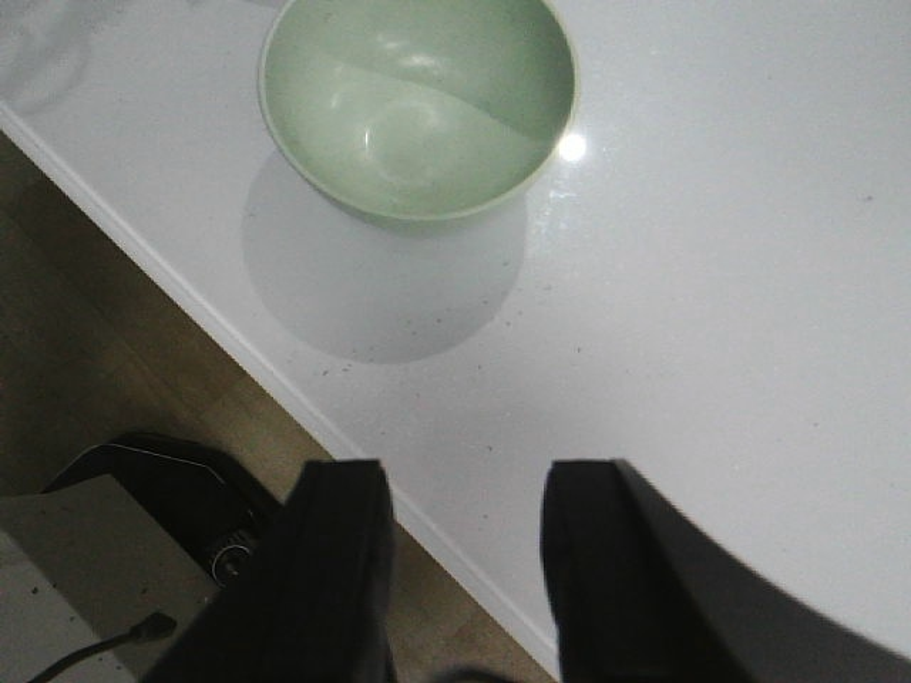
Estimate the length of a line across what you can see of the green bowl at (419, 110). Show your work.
True span ~ 12.6 cm
Edge pixels: (262, 109), (571, 109)
Apparent span = 571 - 262 = 309 px
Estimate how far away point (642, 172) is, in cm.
35.6
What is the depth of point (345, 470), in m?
0.106
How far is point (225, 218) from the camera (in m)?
0.340
